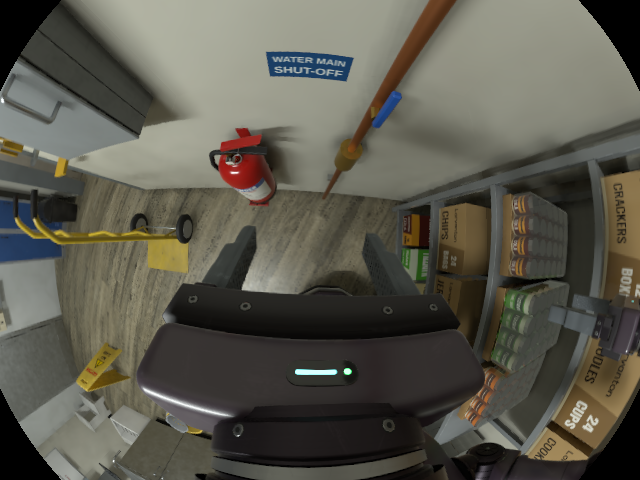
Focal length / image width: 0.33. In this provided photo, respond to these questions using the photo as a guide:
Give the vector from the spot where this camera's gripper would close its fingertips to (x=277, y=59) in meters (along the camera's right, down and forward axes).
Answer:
(-0.067, -0.317, 0.110)

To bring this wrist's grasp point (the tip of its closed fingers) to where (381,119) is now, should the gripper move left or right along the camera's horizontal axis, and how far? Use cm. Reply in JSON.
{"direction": "right", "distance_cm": 11.7}

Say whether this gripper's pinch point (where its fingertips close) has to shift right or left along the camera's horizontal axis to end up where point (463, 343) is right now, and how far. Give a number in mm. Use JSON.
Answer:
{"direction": "right", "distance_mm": 57}

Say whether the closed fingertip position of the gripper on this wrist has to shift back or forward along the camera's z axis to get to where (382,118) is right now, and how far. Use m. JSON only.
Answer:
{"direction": "forward", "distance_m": 0.161}

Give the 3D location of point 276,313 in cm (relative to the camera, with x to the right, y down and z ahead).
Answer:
(-1.4, 2.4, 6.7)

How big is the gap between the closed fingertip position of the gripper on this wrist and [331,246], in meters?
1.249

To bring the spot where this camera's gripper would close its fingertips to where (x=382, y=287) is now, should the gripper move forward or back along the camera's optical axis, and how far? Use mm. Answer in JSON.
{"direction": "back", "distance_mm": 43}

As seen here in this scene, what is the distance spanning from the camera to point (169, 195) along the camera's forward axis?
51.26 inches

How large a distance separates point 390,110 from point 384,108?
11 millimetres

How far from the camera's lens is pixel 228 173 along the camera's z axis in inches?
21.39

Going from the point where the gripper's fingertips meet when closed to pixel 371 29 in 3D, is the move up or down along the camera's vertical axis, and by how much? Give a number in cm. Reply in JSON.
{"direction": "up", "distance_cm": 30.8}

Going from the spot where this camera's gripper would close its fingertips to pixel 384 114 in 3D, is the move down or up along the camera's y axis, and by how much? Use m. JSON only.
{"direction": "up", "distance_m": 0.216}

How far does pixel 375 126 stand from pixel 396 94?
0.102 m

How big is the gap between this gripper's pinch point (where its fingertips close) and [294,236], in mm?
1235

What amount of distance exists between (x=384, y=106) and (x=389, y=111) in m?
0.012

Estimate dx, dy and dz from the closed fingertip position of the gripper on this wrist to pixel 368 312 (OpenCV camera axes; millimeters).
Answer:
(24, 25, -93)

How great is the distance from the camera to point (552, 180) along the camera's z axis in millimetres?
482

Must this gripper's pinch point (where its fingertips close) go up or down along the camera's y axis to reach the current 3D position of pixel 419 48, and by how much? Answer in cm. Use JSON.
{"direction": "up", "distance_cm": 25.2}

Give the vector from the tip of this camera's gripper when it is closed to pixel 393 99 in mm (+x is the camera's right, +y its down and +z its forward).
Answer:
(120, -216, 99)

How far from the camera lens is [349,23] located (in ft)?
0.618
